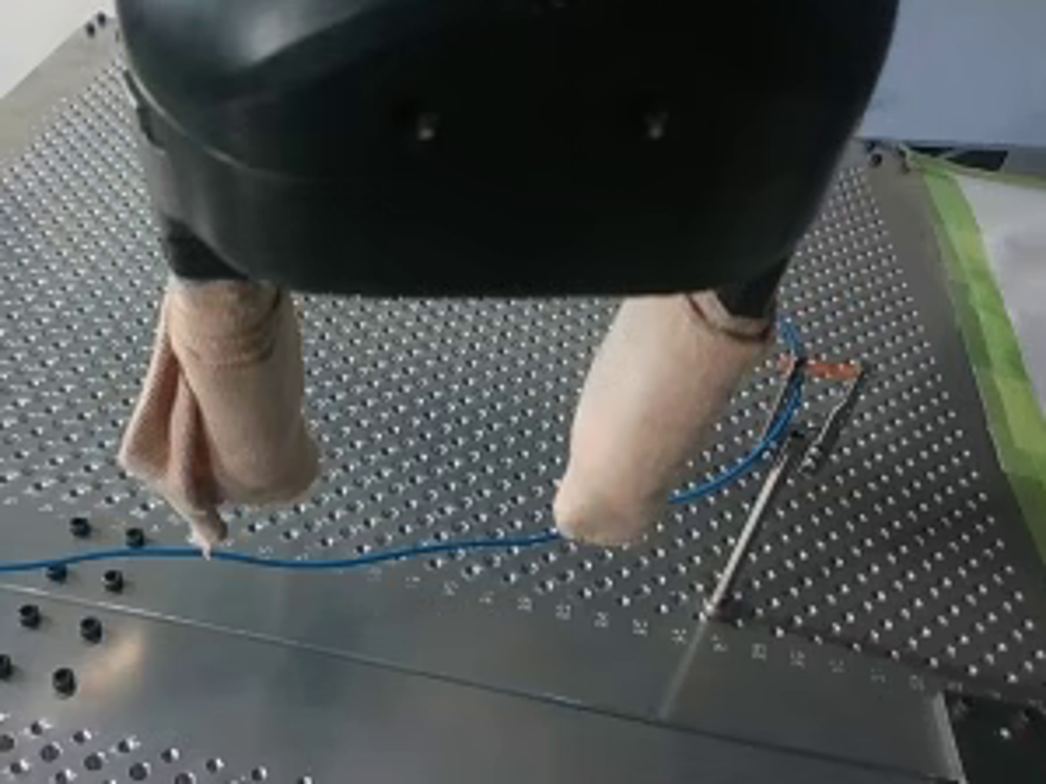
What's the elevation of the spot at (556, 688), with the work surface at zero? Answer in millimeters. roughly 0 mm
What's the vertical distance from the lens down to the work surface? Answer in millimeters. roughly 427 mm
